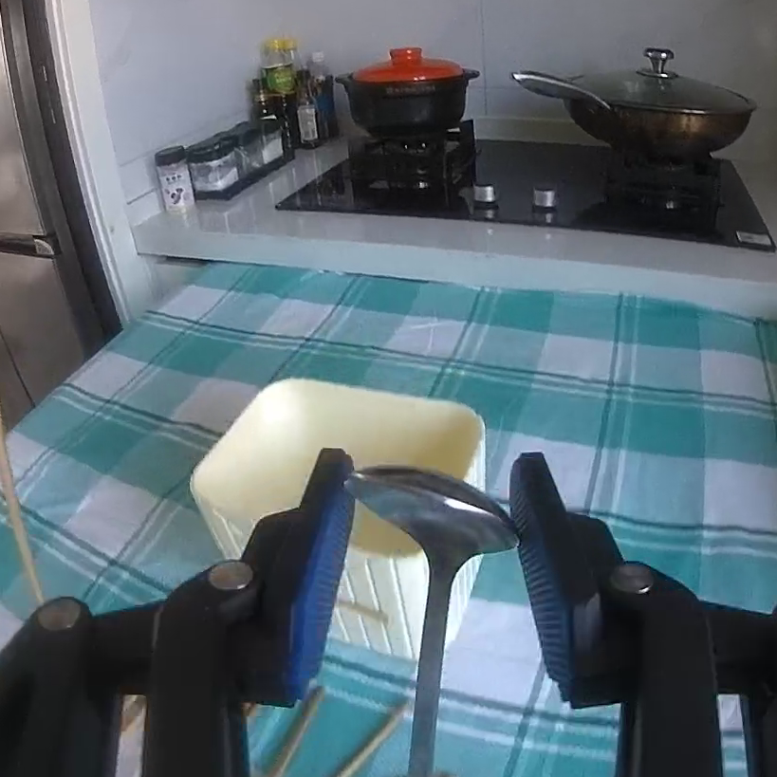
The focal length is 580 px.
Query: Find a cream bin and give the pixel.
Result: <373, 442>
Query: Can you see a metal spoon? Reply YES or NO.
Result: YES.
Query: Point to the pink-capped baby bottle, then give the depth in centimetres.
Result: The camera can't see the pink-capped baby bottle from here.
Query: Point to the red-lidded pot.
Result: <406, 96>
